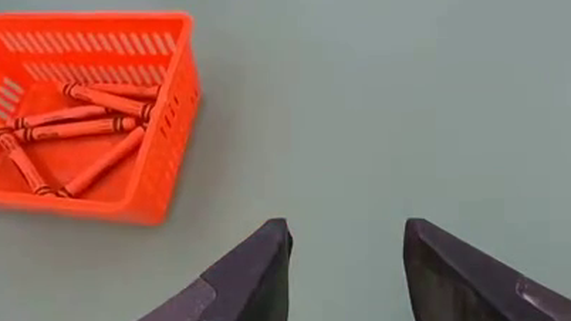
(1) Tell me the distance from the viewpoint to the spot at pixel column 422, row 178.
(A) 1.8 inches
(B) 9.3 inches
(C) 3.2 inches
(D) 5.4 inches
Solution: B
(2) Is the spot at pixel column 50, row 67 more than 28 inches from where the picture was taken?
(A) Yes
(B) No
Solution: B
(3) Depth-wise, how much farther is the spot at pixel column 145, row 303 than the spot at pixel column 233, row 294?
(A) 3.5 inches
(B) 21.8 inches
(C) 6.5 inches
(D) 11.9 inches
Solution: C
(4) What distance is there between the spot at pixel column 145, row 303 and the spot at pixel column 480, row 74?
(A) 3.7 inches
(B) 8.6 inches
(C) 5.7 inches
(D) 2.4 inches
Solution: B
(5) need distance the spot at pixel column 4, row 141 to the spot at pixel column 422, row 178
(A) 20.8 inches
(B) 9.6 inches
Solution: B
